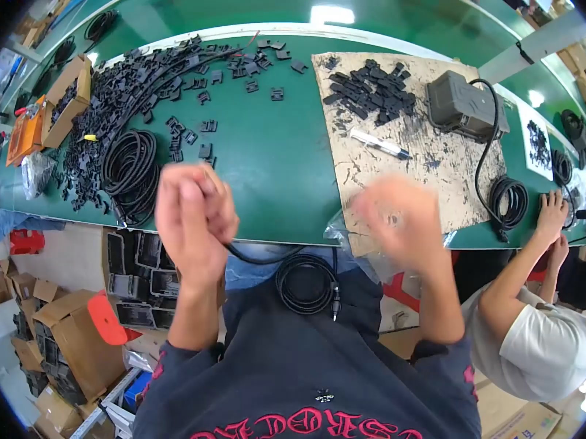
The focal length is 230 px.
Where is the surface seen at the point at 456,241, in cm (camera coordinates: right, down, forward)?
(31.4, 4.2, 35.0)

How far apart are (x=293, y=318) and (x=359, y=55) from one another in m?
0.52

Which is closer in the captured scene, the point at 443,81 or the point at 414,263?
the point at 414,263

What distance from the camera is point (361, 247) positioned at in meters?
0.34

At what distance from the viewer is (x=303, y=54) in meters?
0.34

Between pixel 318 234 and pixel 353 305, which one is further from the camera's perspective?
pixel 353 305

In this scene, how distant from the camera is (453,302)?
9.95 inches

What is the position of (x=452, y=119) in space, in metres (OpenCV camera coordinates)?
(0.275, -0.175, 0.291)

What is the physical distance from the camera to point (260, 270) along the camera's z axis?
1.625 feet

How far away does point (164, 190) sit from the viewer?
0.16 m

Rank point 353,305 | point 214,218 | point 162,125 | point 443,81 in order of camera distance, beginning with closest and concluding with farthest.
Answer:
point 214,218 < point 443,81 < point 162,125 < point 353,305

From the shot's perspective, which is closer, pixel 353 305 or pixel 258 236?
pixel 258 236

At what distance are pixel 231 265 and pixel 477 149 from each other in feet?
2.05

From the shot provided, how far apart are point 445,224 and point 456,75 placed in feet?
0.93

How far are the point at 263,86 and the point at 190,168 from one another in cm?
27.3

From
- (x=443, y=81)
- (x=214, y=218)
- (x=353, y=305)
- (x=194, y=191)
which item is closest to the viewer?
(x=194, y=191)

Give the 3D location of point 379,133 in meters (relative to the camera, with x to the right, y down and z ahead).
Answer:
(0.147, -0.148, 0.345)

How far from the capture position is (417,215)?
0.20 m

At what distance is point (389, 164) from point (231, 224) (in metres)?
0.28

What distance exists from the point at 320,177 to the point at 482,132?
1.177 feet

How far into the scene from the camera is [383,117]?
1.116ft

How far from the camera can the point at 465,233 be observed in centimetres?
34.7

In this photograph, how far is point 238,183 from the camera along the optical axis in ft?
1.18
